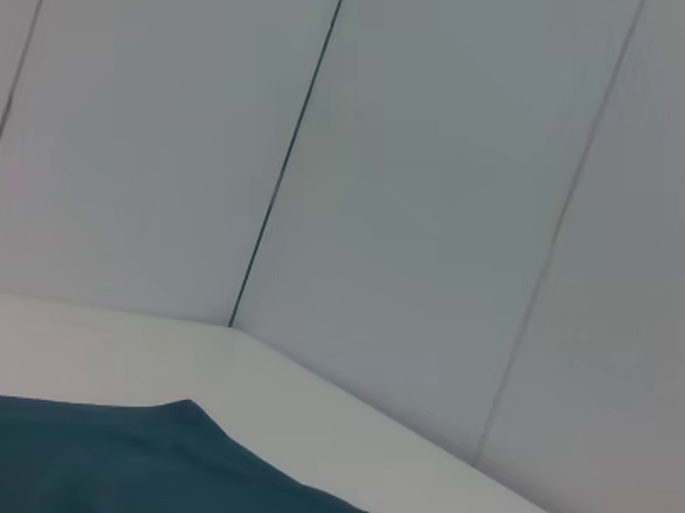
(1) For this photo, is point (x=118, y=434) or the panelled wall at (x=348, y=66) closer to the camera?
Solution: point (x=118, y=434)
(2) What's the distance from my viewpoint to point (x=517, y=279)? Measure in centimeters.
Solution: 105.9 centimeters
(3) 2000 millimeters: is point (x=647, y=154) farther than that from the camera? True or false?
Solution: false
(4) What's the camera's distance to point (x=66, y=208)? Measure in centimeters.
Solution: 108.6 centimeters
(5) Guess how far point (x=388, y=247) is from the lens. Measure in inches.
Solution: 46.1 inches
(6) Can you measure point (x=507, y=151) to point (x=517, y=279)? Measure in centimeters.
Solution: 14.0 centimeters
